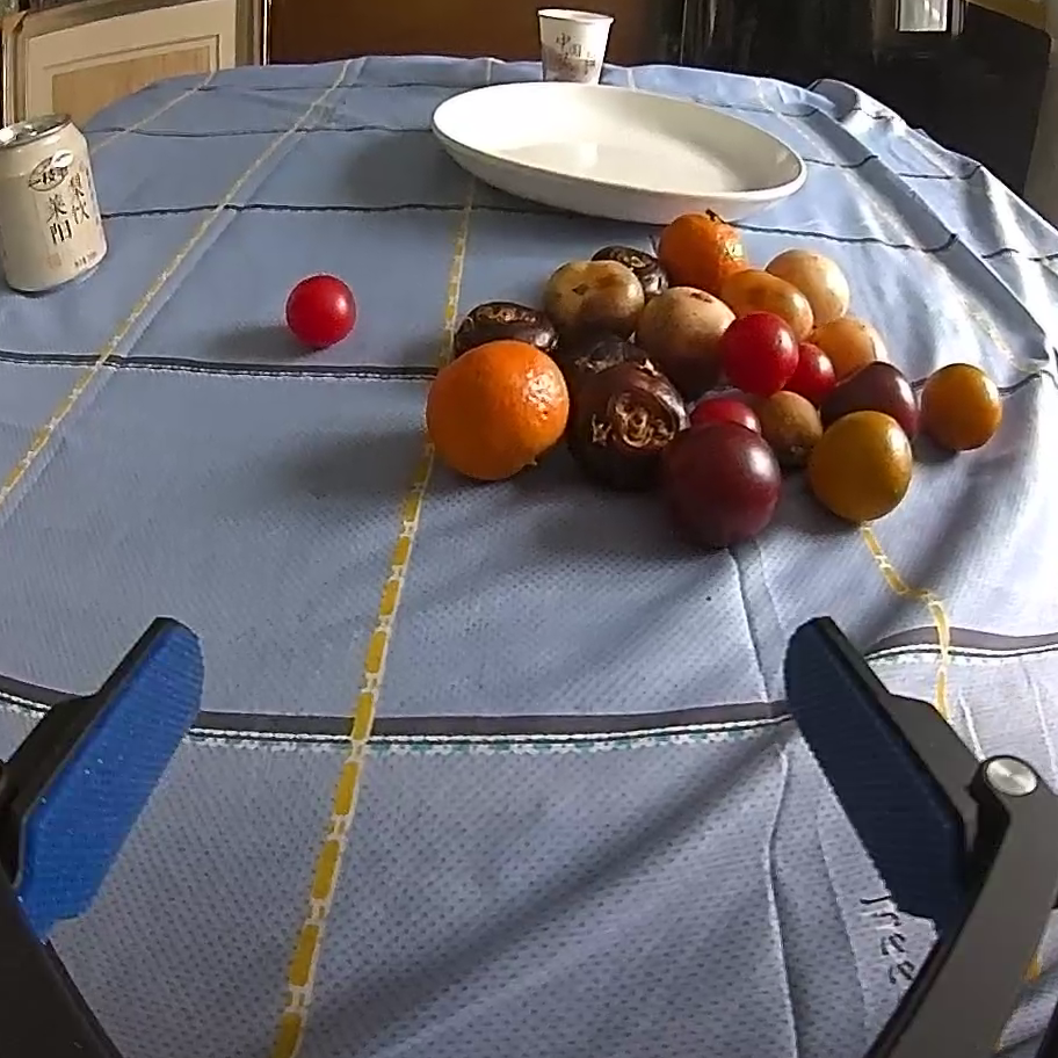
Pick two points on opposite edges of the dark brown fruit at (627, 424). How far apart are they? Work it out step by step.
Real size ≈ 4.4 cm
Opposite edges: (622, 491), (633, 360)
Size in the image = √((633 − 622)² + (491 − 360)²) = 131 px
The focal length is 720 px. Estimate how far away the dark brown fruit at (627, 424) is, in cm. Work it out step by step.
Distance = focal length × real size ÷ size in the image = 720 × 4.4 ÷ 131 = 24.2 cm
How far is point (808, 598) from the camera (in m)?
0.196
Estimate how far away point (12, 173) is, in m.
0.291
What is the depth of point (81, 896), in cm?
6.1
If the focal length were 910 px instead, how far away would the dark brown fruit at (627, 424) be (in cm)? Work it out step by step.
Distance = focal length × real size ÷ size in the image = 910 × 4.4 ÷ 131 = 30.6 cm
